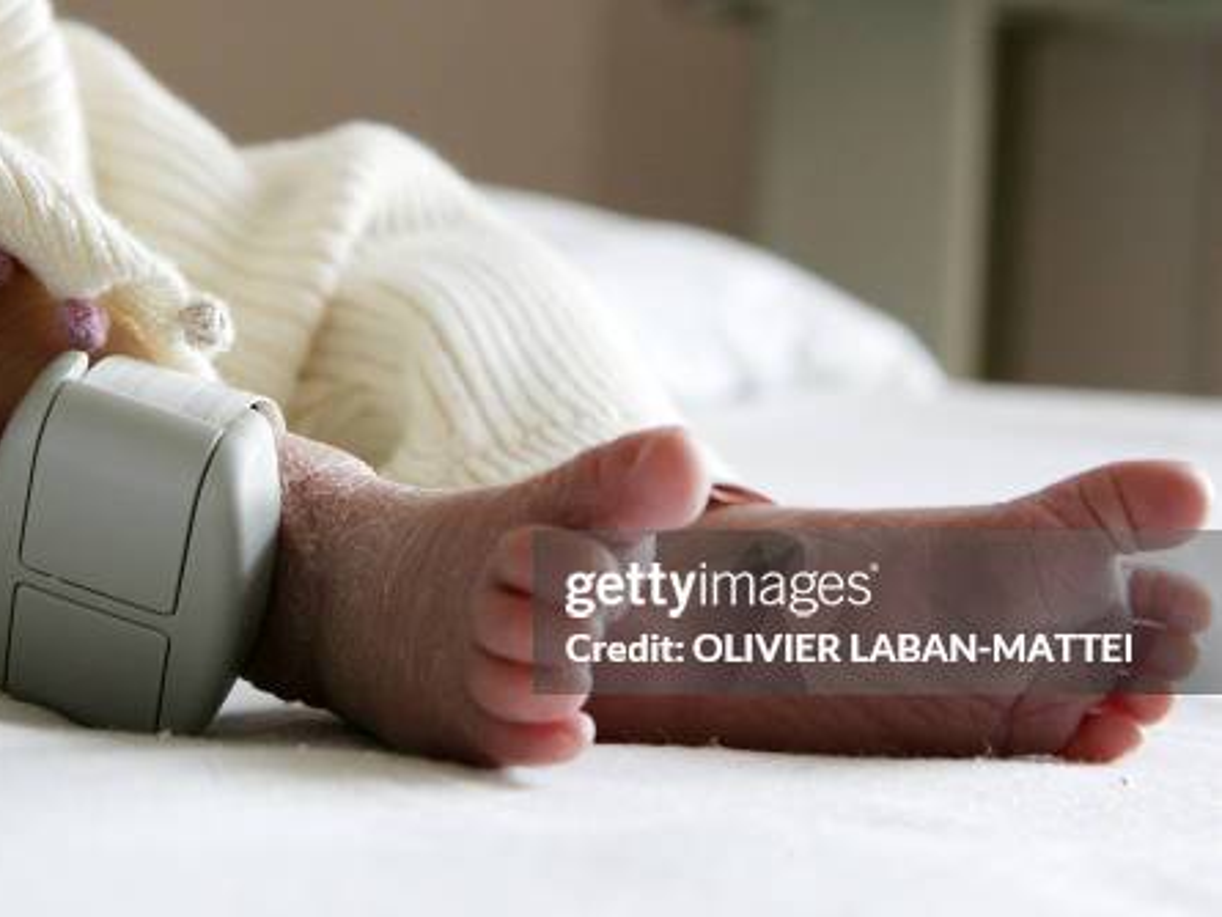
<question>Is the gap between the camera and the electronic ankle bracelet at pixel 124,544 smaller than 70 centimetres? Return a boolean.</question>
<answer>true</answer>
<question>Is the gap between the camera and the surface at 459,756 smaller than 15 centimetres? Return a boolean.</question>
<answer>false</answer>
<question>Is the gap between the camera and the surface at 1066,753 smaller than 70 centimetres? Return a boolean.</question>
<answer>true</answer>
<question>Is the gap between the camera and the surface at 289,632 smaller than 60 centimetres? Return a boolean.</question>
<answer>true</answer>
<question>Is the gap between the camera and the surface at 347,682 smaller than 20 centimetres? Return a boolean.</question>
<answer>false</answer>
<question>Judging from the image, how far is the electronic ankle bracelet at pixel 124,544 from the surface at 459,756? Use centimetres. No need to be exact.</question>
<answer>4</answer>
